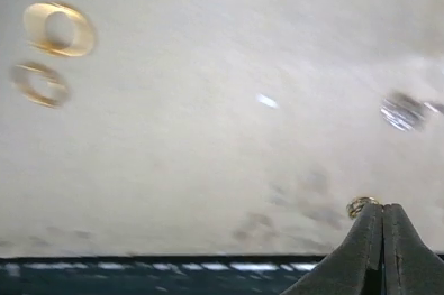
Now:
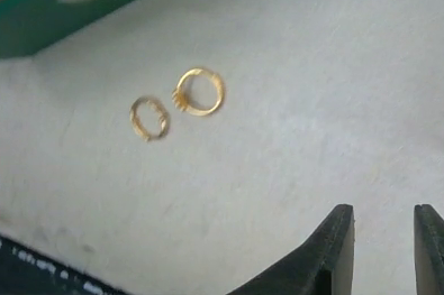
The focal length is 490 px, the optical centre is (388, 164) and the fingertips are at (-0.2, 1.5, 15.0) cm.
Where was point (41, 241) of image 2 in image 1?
[43, 247]
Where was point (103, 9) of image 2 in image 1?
out of view
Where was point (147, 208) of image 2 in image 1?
[101, 172]
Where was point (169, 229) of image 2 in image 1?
[132, 182]
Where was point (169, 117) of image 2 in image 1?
[57, 73]
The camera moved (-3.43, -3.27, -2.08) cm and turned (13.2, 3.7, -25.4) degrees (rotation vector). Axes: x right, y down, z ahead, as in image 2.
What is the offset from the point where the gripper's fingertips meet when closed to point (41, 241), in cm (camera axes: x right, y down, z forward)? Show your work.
Match in image 1: (43, 247)
Lens distortion: small
Without the rotation = (43, 247) rotated by (-13.2, -3.7, 25.4) degrees = (-46, 191)
Disparity in x = -46 - 41 = -87 px
Pixels from centre = -46 - 388 = -434 px
Depth = (focal length · move right - pixels from centre · move ahead) / disparity = (490 · (-3.43) - (-434) · (-2.08)) / (-87) = (-1680.7 - 902.72) / (-87) = -2583.42 / (-87) = 29.7 cm
Right of the camera ≈ -21.3 cm
Down from the camera ≈ 4.8 cm
Offset = (right, down, depth) - fingertips = (-21.3, 4.8, 29.7) - (-0.2, 1.5, 15.0) = (-21.1, 3.3, 14.7) cm
Would the fingertips close on that exact spot? no
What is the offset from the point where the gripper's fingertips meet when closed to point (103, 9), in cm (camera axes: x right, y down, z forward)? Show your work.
Match in image 1: out of view, so can't triangulate
Depth ≈ 22.2 cm
Right of the camera = (x - centre x) · depth / focal length = (103 - 388) · 22.2 / 490 = -12.9 cm
Down from the camera = (y - centre y) · depth / focal length = (9 - 164) · 22.2 / 490 = -7.0 cm
Offset = (right, down, depth) - fingertips = (-12.9, -7.0, 22.2) - (-0.2, 1.5, 15.0) = (-12.7, -8.5, 7.2) cm
Would the fingertips close on that exact spot? no
